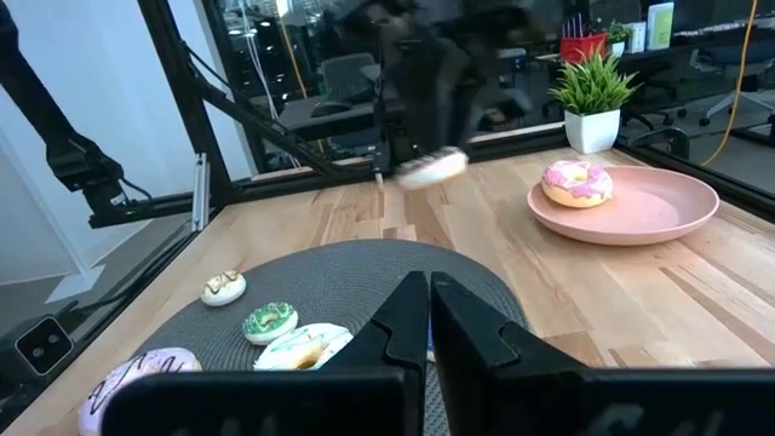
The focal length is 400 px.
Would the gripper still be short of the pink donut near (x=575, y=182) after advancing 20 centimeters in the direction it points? yep
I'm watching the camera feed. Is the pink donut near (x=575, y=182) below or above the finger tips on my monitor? above
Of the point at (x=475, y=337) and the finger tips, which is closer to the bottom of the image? the point at (x=475, y=337)
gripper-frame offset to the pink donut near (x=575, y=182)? right 21.4 centimeters, down 7.2 centimeters, forward 37.6 centimeters
